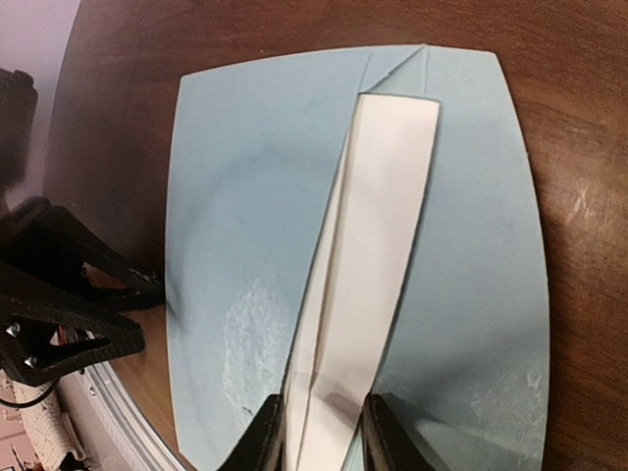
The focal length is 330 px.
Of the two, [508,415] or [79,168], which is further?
[79,168]

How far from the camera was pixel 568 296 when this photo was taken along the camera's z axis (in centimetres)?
6.1

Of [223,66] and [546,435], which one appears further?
[223,66]

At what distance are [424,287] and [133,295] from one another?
0.141m

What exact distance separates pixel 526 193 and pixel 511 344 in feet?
0.117

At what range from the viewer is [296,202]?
101 millimetres

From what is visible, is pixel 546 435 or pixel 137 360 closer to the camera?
pixel 546 435

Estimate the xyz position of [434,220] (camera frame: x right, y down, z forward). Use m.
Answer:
(0.028, -0.003, 0.078)

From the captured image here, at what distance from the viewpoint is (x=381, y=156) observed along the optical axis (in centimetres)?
8.4

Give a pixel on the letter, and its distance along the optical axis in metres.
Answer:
(378,235), 0.086 metres

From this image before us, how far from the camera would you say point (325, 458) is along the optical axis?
0.100 m

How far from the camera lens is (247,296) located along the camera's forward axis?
0.116 metres

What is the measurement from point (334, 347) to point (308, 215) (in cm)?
4.0

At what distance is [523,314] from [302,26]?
107mm

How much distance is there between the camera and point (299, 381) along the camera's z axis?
10.4 cm

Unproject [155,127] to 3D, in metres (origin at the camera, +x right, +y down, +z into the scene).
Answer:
(-0.084, -0.055, 0.151)

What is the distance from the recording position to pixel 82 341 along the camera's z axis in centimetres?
12.3

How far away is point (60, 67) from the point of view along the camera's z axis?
315 mm

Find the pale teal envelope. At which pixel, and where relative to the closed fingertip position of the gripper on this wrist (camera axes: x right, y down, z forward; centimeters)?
(231, 196), offset (-3.4, -6.8, 2.6)
